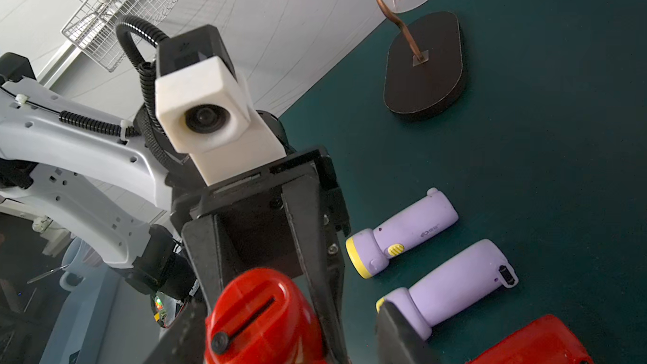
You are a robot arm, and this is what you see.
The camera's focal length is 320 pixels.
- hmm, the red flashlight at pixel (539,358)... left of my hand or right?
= right
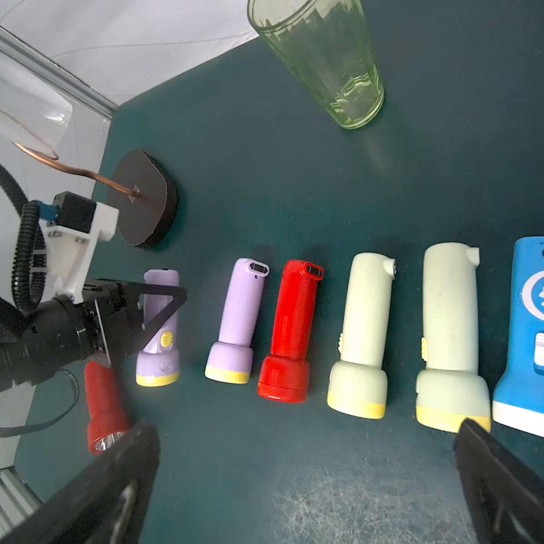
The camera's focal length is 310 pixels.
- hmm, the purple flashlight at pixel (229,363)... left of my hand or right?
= left
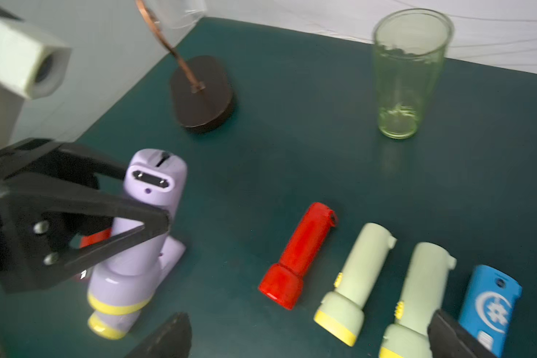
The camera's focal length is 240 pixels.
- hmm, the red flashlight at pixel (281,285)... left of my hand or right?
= left
